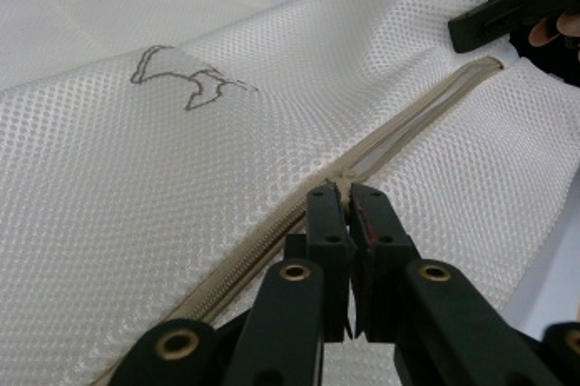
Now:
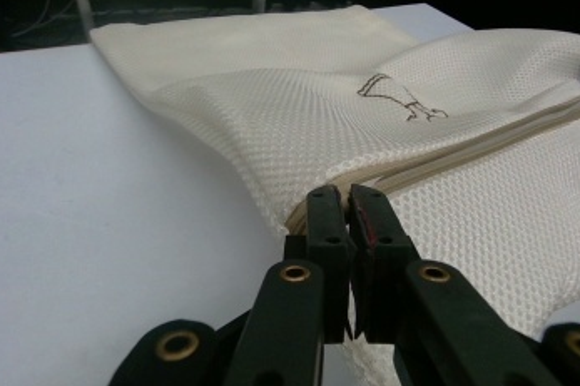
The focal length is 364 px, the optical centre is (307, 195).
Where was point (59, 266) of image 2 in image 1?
out of view
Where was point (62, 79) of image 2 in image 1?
out of view
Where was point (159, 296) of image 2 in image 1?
out of view
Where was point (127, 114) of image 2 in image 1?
out of view
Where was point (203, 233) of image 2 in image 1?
out of view
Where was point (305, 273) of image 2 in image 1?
on the gripper
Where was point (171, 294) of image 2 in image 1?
out of view
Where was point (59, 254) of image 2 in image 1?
out of view
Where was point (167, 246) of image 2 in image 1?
out of view
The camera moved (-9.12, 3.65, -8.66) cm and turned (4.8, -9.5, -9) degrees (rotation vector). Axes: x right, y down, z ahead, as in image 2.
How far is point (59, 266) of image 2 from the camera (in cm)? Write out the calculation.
In image 1: out of view, so can't triangulate
Estimated depth ~ 20.4 cm
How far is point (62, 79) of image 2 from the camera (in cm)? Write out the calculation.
In image 1: out of view, so can't triangulate
Estimated depth ~ 32.0 cm
